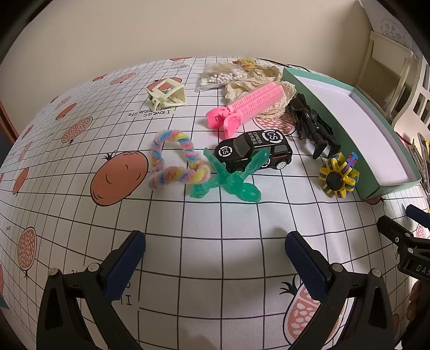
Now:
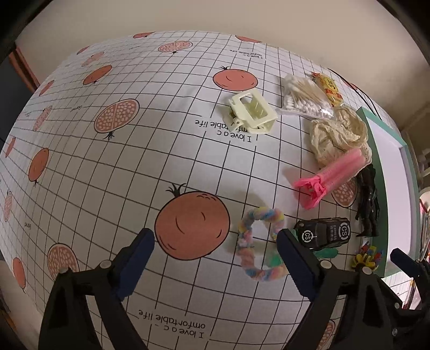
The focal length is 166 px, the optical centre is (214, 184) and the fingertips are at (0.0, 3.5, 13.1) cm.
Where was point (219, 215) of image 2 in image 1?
[139, 162]
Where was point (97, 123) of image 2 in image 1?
[64, 138]
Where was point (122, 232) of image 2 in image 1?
[69, 198]
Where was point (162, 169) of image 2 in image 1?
[101, 147]
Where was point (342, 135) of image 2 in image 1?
[255, 82]
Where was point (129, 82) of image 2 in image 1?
[87, 108]
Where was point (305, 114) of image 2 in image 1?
[218, 83]
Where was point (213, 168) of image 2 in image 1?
[137, 135]
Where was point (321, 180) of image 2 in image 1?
[230, 109]
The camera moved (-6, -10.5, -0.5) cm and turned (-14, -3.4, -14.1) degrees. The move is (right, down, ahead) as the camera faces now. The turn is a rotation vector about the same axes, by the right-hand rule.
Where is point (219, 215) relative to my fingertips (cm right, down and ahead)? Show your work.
Match in image 1: (139, 162)
Lens distortion: small
Corrected for the turn = (139, 162) rotated by (14, 3.4, 14.1) degrees = (158, 102)
Shift in y = 102 - 215 = -113 px
Pixels from centre = 102 - 184 = -82 px
Depth = (focal length * move down - pixels from centre * move ahead) / shift = (166 * (-10.5) - (-82) * (-0.5)) / (-113) = (-1743 - 41) / (-113) = -1784 / (-113) = 15.8 cm
Right of the camera = (x - centre x) * depth / focal length = (219 - 214) * 15.8 / 166 = 0.5 cm
Down from the camera = (y - centre y) * depth / focal length = (215 - 184) * 15.8 / 166 = 3.0 cm
Offset = (right, down, depth) - fingertips = (0.5, 3.0, 15.8) - (0.0, 3.5, 13.1) = (0.5, -0.5, 2.7) cm
Is that point where the fingertips would close? no
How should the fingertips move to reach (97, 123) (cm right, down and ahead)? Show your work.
Match in image 1: (64, 138)
Lens distortion: too large to triangulate
Depth by eye ~ 18.4 cm
Right of the camera ~ -16.9 cm
Down from the camera ~ -8.8 cm
Offset = (right, down, depth) - fingertips = (-16.9, -8.8, 18.4) - (0.0, 3.5, 13.1) = (-16.9, -12.3, 5.3) cm
Is that point where the fingertips would close? no
